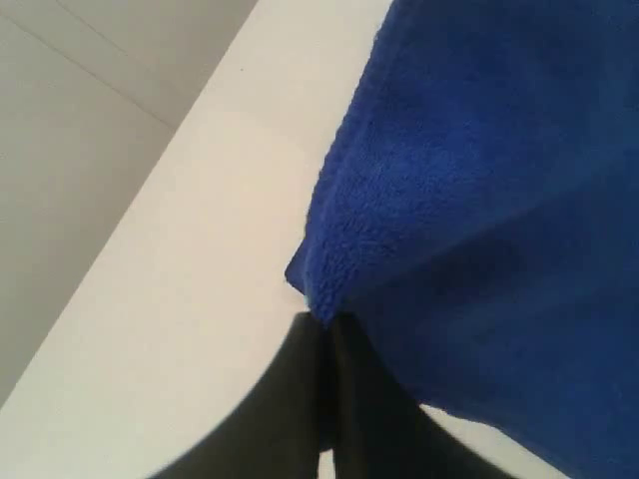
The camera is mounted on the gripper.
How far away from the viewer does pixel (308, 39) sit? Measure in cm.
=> 50 centimetres.
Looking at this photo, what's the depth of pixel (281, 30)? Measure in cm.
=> 53 centimetres.
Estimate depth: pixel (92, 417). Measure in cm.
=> 47 centimetres.
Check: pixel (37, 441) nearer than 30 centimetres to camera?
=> No.
